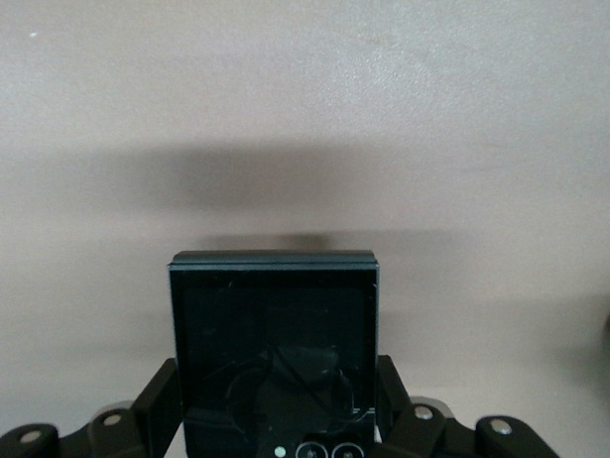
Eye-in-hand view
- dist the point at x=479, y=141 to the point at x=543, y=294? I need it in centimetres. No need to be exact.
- 8 centimetres.
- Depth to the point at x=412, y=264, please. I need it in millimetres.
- 184 millimetres.
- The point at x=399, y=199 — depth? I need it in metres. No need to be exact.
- 0.18 metres.
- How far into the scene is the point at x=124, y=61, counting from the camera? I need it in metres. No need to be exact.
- 0.17 metres.
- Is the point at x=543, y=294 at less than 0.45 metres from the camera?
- Yes.
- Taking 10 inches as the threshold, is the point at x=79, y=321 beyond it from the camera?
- No.
